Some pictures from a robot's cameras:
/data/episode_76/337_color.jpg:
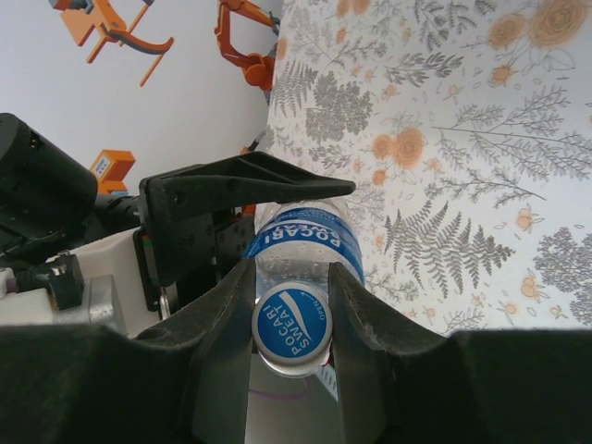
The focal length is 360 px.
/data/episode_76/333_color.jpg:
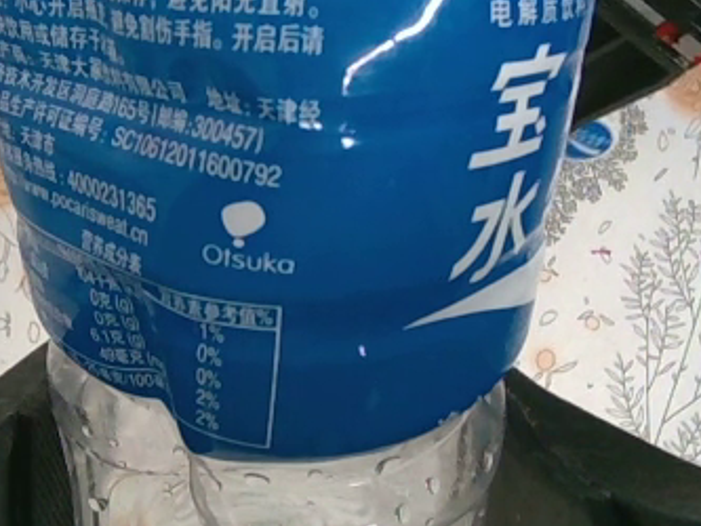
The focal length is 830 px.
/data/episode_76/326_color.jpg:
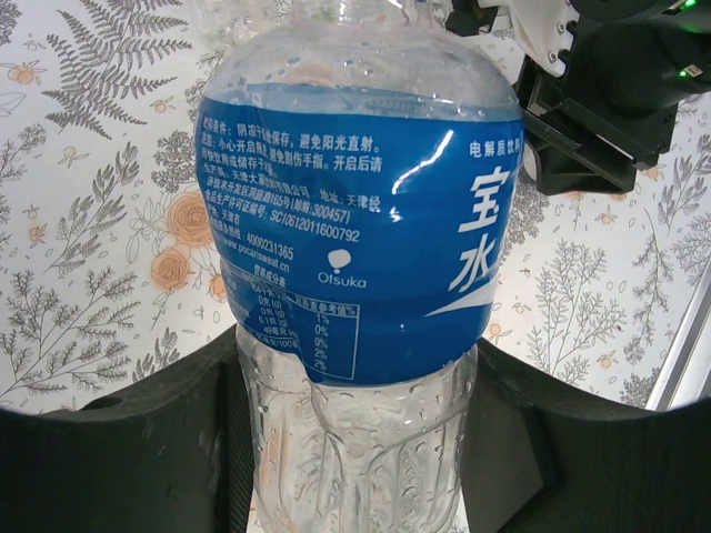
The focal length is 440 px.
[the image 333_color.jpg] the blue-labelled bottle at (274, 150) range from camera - 63 mm
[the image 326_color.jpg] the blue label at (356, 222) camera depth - 65 mm
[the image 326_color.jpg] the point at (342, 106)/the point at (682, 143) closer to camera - The point at (342, 106)
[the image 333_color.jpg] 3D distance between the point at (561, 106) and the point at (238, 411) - 40 mm
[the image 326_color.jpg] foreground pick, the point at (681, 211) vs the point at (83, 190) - The point at (83, 190)
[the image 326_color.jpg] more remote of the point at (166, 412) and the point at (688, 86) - The point at (688, 86)
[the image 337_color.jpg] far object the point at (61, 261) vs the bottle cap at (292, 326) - The point at (61, 261)
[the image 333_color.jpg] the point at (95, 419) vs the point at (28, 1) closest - The point at (28, 1)
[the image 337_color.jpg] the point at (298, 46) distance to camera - 615 mm
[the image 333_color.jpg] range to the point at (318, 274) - 68 mm
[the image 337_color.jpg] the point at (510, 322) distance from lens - 327 mm
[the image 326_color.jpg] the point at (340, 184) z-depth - 64 mm
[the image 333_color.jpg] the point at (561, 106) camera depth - 76 mm
